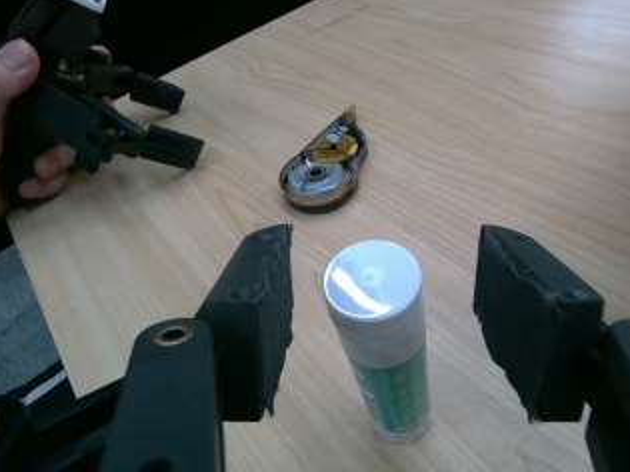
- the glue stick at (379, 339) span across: 24 millimeters
